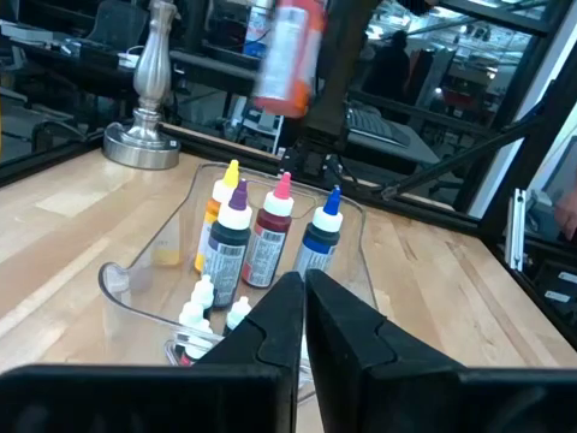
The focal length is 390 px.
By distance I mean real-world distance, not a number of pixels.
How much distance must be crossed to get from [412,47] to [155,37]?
2111mm

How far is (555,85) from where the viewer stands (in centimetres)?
62.9

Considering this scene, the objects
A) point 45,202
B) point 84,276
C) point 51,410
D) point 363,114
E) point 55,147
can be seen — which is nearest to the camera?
point 51,410

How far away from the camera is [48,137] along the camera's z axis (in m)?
0.59

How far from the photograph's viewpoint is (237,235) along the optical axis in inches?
13.08

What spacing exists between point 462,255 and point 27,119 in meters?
3.38

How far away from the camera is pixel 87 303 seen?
31.6 cm

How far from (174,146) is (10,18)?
2.33 metres

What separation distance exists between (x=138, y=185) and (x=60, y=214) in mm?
140

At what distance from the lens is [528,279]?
2.071 ft

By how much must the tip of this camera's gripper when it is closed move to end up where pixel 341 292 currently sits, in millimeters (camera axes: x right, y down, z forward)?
(8, -3, -20)

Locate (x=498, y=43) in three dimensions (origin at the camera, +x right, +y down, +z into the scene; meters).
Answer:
(1.155, -0.953, 2.199)

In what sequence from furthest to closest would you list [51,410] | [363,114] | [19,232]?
[363,114]
[19,232]
[51,410]

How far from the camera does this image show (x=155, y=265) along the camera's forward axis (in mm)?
379

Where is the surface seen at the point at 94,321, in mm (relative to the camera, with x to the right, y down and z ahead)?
(-156, 84, 302)

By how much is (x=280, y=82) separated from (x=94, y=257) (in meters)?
0.25

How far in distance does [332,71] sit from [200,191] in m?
0.36

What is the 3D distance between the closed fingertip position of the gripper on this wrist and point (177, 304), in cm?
26.9

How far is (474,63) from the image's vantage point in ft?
7.49

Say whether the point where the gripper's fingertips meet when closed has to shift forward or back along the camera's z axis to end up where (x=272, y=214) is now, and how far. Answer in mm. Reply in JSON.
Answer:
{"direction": "forward", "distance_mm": 265}

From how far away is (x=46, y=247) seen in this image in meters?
0.37

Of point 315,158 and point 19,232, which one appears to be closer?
point 19,232

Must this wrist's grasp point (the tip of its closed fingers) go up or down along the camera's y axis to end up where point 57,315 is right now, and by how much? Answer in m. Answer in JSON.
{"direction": "down", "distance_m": 0.058}

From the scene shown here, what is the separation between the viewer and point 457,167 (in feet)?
2.42

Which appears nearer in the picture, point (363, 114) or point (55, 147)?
point (55, 147)

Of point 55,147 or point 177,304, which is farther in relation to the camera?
point 55,147

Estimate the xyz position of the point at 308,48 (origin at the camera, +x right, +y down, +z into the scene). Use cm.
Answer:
(1.4, -12.5, 29.1)
